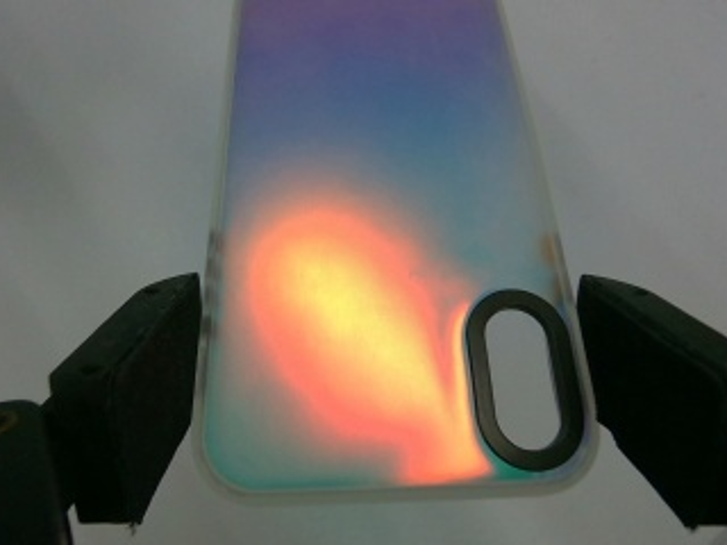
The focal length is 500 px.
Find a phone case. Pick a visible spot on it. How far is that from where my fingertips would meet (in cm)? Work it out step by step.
Where the fingertips would meet: at (383, 300), depth ≈ 11.2 cm
Phone case: at (382, 232), depth ≈ 9.0 cm
Forward = object depth − fingertip depth = 9.0 − 11.2 = -2.2 cm
Right of the fingertips ≈ -0.2 cm
Down from the fingertips ≈ -1.4 cm
Straight-line distance = √(forward² + right² + down²) = √((-2.2)² + (-0.2)² + (-1.4)²) = 2.6 cm
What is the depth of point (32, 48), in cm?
23.2
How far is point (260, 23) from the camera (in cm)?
12.0
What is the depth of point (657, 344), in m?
0.07
